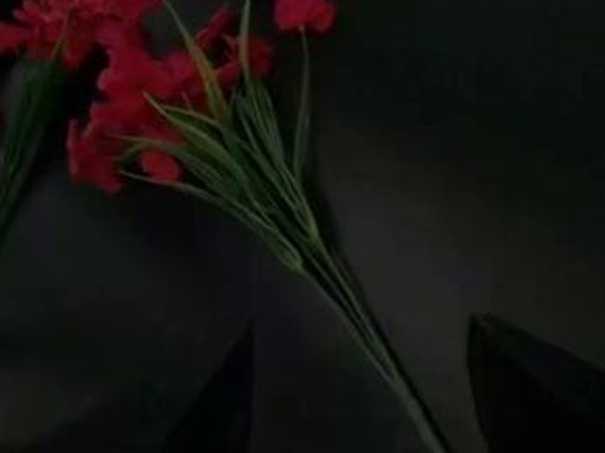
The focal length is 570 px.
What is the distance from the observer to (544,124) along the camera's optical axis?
233 millimetres

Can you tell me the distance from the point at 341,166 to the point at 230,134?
0.07 metres

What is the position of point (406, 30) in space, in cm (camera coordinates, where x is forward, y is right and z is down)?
(28.6, 5.2, -9.8)

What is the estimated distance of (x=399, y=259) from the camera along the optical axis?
0.834 feet

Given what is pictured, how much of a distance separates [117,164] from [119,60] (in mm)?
67

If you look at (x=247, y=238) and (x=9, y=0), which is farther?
(x=9, y=0)

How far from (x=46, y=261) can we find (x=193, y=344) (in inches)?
6.64

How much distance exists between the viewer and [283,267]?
0.954 feet

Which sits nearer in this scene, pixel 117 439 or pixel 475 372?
pixel 117 439

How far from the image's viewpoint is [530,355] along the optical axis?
8.4 cm

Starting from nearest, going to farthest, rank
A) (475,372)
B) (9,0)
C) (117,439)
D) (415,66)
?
(117,439) < (475,372) < (415,66) < (9,0)

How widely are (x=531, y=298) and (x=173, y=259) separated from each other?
20.4 cm

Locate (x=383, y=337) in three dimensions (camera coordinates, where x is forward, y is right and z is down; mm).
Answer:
(249, 36, 49)

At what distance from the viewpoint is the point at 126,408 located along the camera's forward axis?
0.07 meters

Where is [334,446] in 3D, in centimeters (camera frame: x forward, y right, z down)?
(24.8, 1.4, 9.7)

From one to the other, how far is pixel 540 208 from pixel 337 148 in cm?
10.6

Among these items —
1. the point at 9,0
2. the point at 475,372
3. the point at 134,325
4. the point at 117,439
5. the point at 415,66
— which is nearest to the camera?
the point at 117,439

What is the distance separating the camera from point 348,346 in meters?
0.26

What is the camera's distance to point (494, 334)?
0.09 metres

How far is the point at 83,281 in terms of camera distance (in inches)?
15.12

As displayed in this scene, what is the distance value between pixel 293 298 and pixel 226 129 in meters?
0.10

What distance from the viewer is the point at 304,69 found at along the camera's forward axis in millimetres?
319
